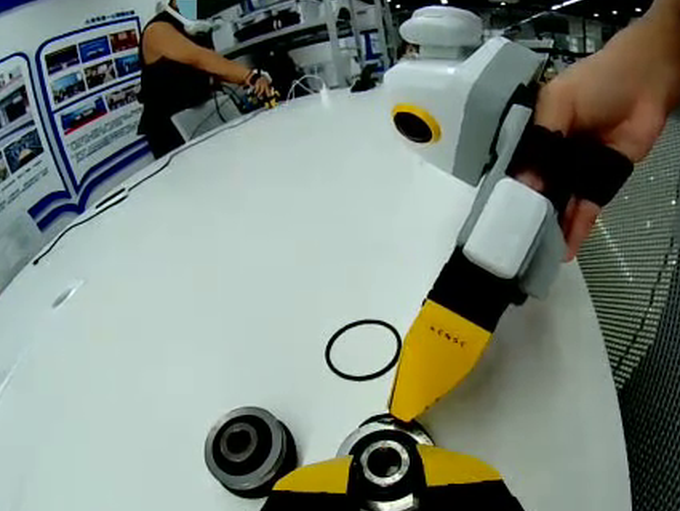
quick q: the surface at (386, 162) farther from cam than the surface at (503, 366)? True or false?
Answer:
true
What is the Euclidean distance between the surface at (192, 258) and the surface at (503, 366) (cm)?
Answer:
It's about 31.0 centimeters.
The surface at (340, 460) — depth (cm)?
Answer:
Looks like 9.7 centimeters.
